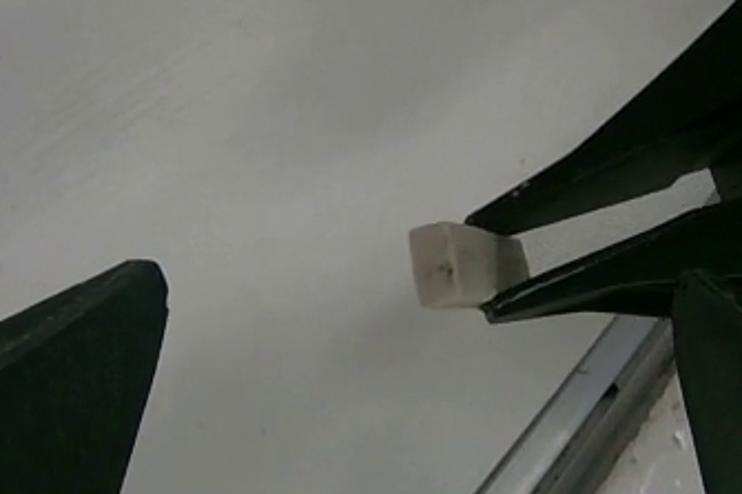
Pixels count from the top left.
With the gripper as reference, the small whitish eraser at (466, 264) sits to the right.
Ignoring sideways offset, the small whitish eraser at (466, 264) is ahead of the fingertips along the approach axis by 4.3 centimetres.
